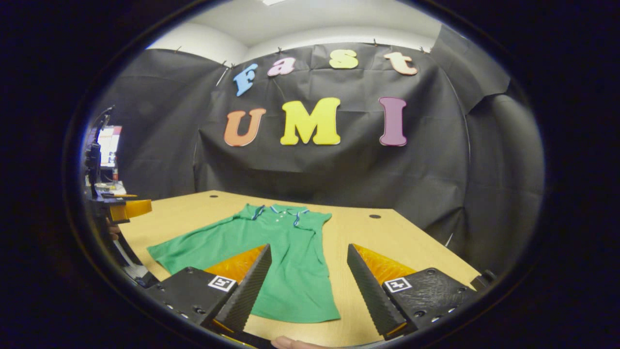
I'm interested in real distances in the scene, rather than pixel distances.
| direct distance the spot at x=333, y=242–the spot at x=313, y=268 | 0.141 m |
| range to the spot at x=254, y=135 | 0.910 m |
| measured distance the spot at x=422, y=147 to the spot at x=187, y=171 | 1.527 m |
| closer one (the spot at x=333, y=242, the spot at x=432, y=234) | the spot at x=333, y=242 |
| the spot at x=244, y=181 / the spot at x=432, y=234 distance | 1.194 m |
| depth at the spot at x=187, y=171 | 0.863 m |
